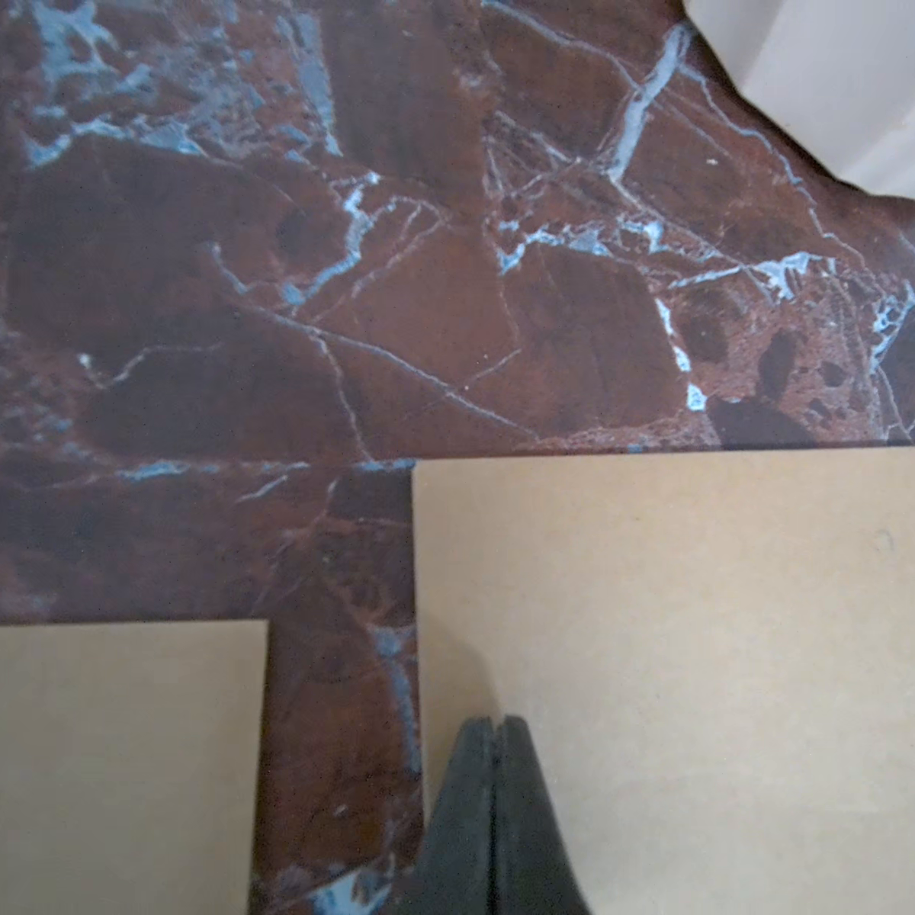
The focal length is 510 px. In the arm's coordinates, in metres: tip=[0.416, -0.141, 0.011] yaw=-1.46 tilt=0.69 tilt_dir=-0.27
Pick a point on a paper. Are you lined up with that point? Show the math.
Paper: at (843, 669)
Going straight down, the gripper lands at: (489, 740)
Offset right in the picture ≈ 0.086 m
Offset up in the picture ≈ 0.007 m
Picture right, in the arm's axes = (cos(yaw), sin(yaw)) = (cos(-1.46), sin(-1.46)) = (0.111, -0.994)
Picture up, in the arm's axes = (-sin(yaw), cos(yaw)) = (0.994, 0.111)
Move = offset right * picture right + offset up * picture up = 0.086 * (0.111, -0.994) + 0.007 * (0.994, 0.111) = (0.017, -0.085) m
Goal = tip + move = (0.416, -0.141) + (0.017, -0.085) = (0.433, -0.226) m
Length of the move = sqrt(0.017^2 + (-0.085)^2) = 0.087 m
Lined up (within 0.02 m)? 0.087 >= 0.02, so no
